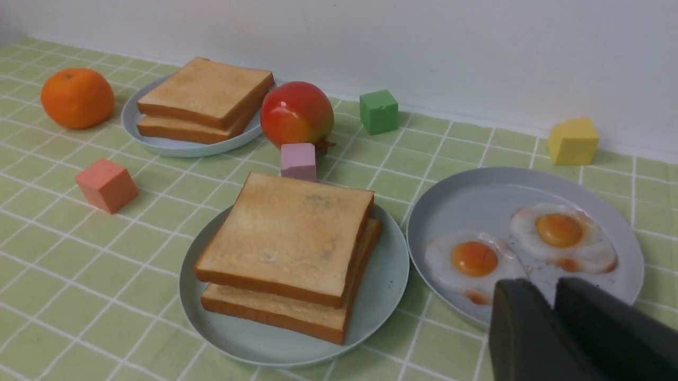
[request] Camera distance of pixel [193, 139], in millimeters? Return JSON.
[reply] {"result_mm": 548}
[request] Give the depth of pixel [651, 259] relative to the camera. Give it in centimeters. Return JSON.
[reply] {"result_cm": 40.4}
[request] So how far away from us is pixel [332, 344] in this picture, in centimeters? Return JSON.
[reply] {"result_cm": 35.6}
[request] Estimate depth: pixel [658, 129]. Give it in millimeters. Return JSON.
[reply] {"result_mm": 493}
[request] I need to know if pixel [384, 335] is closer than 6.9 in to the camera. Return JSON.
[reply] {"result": false}
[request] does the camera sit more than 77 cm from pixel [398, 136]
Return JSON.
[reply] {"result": false}
